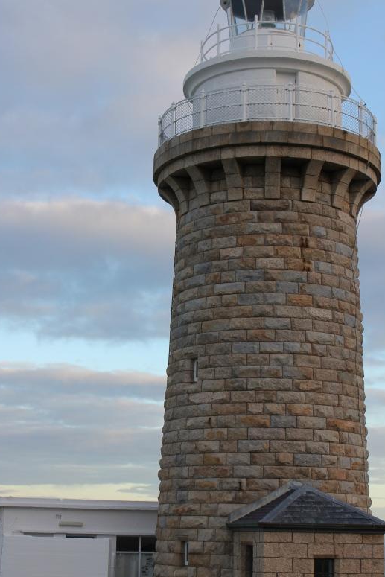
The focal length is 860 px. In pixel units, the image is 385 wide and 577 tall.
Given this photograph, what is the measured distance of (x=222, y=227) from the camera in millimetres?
18010

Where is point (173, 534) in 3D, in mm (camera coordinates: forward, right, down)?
(17290, -390, 4962)

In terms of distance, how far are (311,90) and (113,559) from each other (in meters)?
11.9

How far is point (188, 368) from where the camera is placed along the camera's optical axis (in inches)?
702

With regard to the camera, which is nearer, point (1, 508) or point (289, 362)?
point (289, 362)

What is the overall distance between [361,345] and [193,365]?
3734mm

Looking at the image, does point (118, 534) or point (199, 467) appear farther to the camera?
point (118, 534)

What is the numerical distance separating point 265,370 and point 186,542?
377cm

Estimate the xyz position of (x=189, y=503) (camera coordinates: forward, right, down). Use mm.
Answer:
(17028, -59, 4275)

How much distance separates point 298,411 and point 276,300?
2255mm

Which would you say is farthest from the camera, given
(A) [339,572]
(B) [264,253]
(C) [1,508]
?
(C) [1,508]

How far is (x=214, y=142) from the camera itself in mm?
17737

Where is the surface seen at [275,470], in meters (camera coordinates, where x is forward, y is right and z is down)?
(16.55, 1.59, 3.50)

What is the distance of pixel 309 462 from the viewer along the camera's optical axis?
16.7m

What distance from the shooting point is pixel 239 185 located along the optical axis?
58.9ft

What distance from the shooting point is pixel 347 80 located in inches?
760

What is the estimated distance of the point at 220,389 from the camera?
676 inches

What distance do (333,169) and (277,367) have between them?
443 centimetres

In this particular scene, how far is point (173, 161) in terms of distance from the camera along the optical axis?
18692 mm

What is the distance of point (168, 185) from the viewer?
19.4m

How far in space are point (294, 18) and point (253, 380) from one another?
27.7ft

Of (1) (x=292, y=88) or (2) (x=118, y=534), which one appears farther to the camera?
(2) (x=118, y=534)

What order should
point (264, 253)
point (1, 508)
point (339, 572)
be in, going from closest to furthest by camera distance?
point (339, 572), point (264, 253), point (1, 508)
